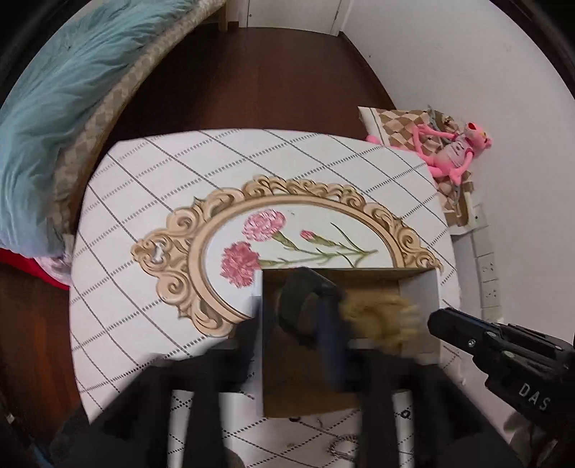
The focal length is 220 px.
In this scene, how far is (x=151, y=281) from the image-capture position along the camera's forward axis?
0.689 feet

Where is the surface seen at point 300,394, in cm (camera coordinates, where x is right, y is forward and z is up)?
(1.1, 17.0, -13.8)

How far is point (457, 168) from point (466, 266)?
0.351 metres

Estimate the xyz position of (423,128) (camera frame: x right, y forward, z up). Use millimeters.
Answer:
(481, 601, 415)

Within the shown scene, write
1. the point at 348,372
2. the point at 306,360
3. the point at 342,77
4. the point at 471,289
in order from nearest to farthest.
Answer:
the point at 348,372 → the point at 306,360 → the point at 471,289 → the point at 342,77

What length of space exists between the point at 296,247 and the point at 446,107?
0.905 meters

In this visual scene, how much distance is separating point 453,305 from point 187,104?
4.049ft

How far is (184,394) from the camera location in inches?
7.04

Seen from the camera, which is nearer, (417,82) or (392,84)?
(417,82)

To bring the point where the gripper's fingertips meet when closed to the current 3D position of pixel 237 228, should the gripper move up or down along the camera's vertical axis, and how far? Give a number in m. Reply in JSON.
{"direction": "up", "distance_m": 0.053}

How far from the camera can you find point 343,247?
9.99 inches

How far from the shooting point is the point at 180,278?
0.216 meters

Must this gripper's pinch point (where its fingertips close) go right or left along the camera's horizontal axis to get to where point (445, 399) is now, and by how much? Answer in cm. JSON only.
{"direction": "right", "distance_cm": 5.3}

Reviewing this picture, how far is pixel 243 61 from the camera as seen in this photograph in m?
1.019

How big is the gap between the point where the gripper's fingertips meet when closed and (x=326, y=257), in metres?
0.126

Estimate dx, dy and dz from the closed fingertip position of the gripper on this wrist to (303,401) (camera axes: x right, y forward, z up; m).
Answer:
(0.013, 0.024, -0.099)

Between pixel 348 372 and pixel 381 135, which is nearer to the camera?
pixel 348 372

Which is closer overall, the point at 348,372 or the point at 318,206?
the point at 348,372

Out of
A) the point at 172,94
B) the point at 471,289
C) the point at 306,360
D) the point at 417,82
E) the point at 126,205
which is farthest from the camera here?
the point at 172,94

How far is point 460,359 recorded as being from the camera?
0.230 m

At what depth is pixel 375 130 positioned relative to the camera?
636mm

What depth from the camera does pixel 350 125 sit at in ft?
3.105

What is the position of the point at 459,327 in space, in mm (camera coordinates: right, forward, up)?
(106, 100, -52)

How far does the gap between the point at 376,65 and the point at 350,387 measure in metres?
1.637

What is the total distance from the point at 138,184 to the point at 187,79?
1167 mm

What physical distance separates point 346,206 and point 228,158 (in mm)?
167

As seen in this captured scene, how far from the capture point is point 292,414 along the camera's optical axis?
0.426 feet
